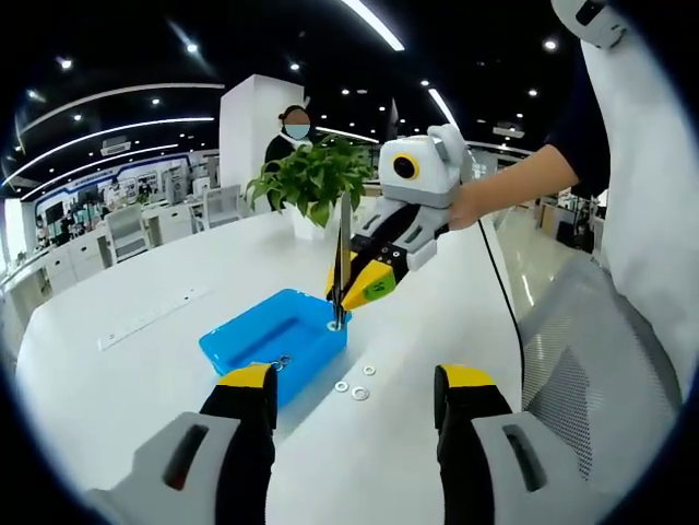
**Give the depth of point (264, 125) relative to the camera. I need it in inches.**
~108.2 in

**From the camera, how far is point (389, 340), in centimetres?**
~31.1 cm

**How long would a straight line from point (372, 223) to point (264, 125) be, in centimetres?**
~346.3 cm

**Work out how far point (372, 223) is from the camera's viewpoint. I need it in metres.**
~0.227 m

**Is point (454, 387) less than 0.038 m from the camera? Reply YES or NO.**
NO

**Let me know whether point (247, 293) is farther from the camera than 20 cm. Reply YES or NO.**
YES

